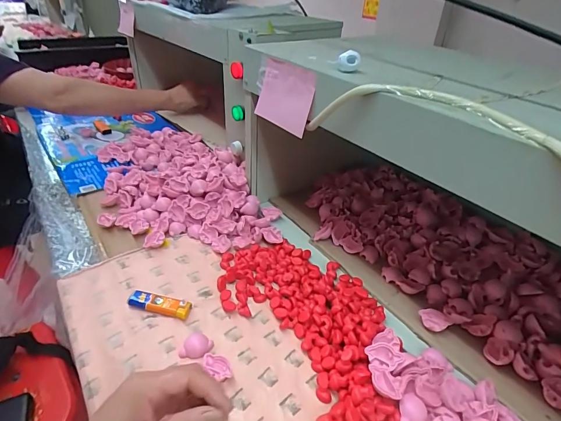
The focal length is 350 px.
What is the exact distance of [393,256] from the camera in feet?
1.684

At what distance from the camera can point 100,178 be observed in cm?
71.7

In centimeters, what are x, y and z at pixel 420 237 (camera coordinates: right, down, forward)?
(21.9, 4.2, 54.5)

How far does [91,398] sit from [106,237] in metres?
0.281

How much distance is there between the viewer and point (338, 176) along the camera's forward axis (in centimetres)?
70.9

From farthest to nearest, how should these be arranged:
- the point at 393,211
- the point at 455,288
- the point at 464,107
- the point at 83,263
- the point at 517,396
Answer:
the point at 393,211, the point at 83,263, the point at 455,288, the point at 517,396, the point at 464,107

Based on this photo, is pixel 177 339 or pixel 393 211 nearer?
pixel 177 339

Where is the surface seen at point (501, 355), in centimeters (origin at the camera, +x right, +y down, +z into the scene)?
(24.5, 16.0, 38.6)

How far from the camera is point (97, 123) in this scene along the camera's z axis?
96.4cm

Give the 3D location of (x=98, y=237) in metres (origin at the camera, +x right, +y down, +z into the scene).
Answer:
(-0.305, 0.045, 0.582)

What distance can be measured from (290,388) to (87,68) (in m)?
1.542

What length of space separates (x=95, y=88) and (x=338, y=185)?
65.7 centimetres

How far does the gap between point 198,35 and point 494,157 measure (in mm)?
694

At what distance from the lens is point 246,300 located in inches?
18.27

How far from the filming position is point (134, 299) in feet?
1.484

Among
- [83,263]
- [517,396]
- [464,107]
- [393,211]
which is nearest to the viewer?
[464,107]

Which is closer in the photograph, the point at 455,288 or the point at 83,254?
the point at 455,288

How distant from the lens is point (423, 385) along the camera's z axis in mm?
345

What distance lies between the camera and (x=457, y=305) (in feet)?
1.468

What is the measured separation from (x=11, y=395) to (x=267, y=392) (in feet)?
1.694

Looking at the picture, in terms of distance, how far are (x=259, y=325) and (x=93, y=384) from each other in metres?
0.189

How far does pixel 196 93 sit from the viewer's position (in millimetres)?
1106

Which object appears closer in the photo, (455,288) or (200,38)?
(455,288)
